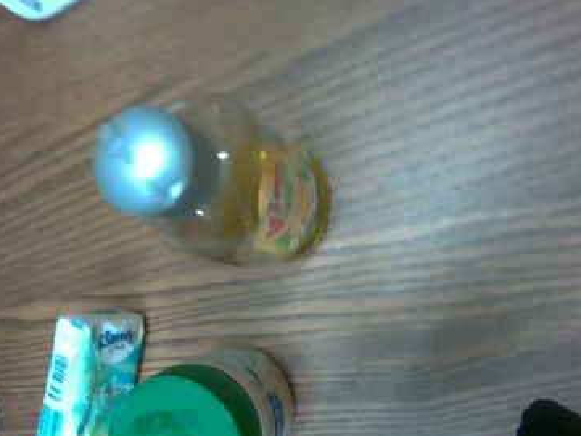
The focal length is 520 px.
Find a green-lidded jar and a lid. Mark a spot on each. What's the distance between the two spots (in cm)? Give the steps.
Green-lidded jar: at (201, 420), depth ≈ 22.1 cm
Lid: at (144, 148), depth ≈ 14.0 cm
Offset in the image plane ≈ 10.3 cm
Depth offset = 22.1 − 14.0 = 8.1 cm
Distance = √(offset in the image plane² + depth offset²) = √(10.3² + 8.1²) = 13.1 cm
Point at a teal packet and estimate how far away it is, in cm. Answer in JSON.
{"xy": [98, 337], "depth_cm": 28.3}
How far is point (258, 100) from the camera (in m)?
0.309
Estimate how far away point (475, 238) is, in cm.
27.0
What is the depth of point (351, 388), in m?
0.286
